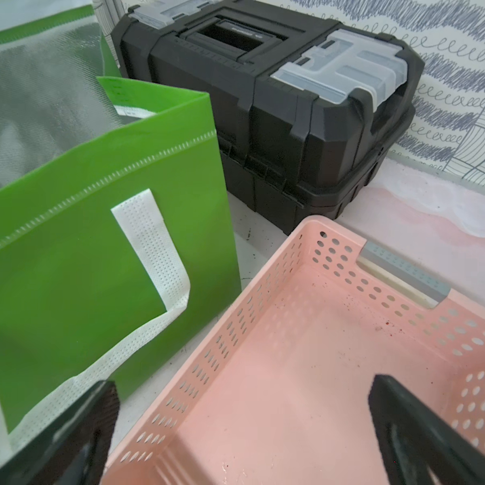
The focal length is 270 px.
gripper axis vs the bag at (35, 278): inside 4.6 centimeters? No
gripper axis vs the black toolbox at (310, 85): inside 5 centimeters? No
From the tips of the fingers, how far forward along the approach axis is the pink basket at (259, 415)? I need it in centimeters. A rough figure will do. Leave out the unit. 11
I need to center on the pink basket. Shift left or right? right
In the picture from the camera on the wrist, what's the up/down difference between the pink basket and the gripper's direction line? I need it in centimeters. A rough figure will do. Leave out the unit. Count down as positive. 18
Would a 39 centimeters advance of the TCP along its approach vector fall short of the black toolbox? No
